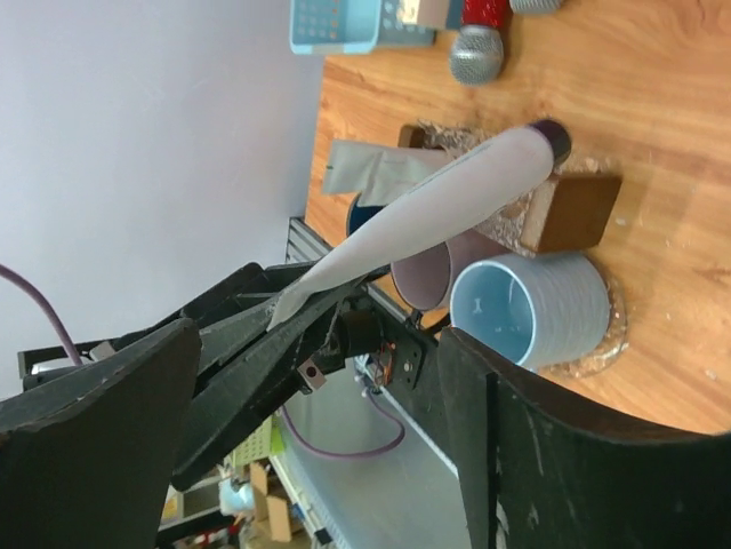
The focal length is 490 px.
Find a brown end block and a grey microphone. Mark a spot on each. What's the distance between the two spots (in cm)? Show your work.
Brown end block: pixel (571, 203), depth ≈ 36.2 cm
Grey microphone: pixel (478, 46), depth ≈ 43.4 cm
Difference in the image plane ≈ 15.7 cm
Depth difference = 43.4 - 36.2 = 7.2 cm
Total distance = √(difference in the image plane² + depth difference²) = √(15.7² + 7.2²) = 17.3 cm
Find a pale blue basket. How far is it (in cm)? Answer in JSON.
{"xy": [336, 25], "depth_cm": 67.4}
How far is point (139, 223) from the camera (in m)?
0.77
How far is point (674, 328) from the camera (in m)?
0.36
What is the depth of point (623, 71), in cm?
36.9
